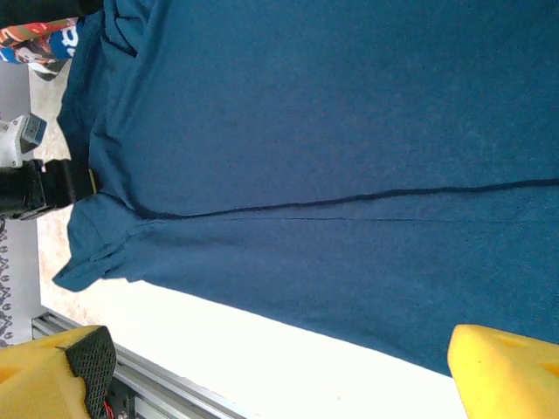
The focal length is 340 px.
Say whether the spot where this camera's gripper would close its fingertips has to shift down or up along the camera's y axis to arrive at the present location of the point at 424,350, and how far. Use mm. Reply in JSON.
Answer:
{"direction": "down", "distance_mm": 55}

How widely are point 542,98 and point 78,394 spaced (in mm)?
236

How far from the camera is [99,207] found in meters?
0.463

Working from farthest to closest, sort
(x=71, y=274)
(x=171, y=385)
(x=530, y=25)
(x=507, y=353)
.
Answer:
(x=71, y=274) > (x=171, y=385) > (x=530, y=25) > (x=507, y=353)

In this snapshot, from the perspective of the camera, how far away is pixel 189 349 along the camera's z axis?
0.385 m

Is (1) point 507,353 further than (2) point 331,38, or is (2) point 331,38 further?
(2) point 331,38

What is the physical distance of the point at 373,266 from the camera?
0.243 metres

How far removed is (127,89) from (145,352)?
33.2 cm

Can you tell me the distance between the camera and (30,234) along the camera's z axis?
2.333 feet

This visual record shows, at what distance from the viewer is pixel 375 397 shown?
0.818 ft

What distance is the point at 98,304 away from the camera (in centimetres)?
52.3

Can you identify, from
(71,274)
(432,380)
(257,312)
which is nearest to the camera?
(432,380)

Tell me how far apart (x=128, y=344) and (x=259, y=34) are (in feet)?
1.390

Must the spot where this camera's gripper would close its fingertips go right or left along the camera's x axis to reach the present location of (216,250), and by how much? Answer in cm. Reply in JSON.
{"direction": "left", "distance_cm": 6.4}

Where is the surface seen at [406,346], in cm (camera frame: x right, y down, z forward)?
(8.6, 9.0, 23.0)

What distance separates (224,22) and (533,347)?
33.8 cm

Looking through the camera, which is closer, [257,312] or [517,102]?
[517,102]

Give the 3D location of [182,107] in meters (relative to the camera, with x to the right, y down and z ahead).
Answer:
(-0.103, -0.112, 0.364)

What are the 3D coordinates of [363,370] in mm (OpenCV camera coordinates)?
(63, 117, 254)

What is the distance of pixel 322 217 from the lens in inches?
10.44

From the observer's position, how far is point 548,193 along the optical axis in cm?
18.0

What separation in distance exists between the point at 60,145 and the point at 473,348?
0.669 meters

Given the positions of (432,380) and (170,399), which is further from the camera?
(170,399)

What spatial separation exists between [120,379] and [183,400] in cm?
14.6

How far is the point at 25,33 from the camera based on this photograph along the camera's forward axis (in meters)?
0.455

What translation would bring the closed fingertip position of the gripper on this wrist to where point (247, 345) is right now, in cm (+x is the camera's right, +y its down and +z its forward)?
(-3.1, 9.1, 23.4)

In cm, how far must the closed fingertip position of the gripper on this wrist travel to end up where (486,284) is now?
16.1
